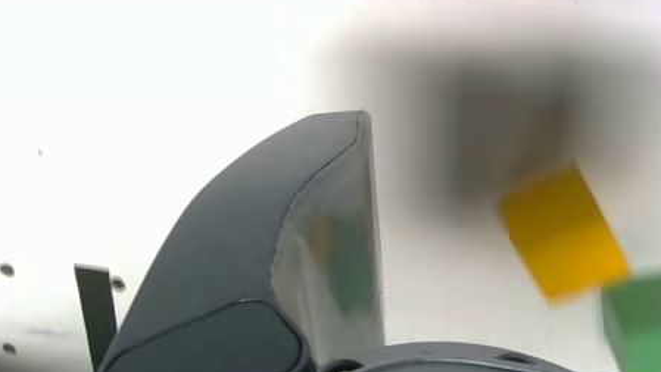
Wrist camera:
Reading the photo as a north-up map, which of the yellow cube @ (x=560, y=231) or the green cube @ (x=657, y=327) would you reach first when walking in from its southern edge?
the green cube

Working leftmost-first in the camera view, which should be grasped before the other, the black strip @ (x=94, y=287) or the yellow cube @ (x=560, y=231)?
the black strip

If a strip of tape covers one side edge of the picture far enough to hide the black strip @ (x=94, y=287) but not the green cube @ (x=657, y=327), which edge is it on: right or left?
left

In a per-half count of items, which half's total, right or left, does the yellow cube @ (x=560, y=231) add to?
right

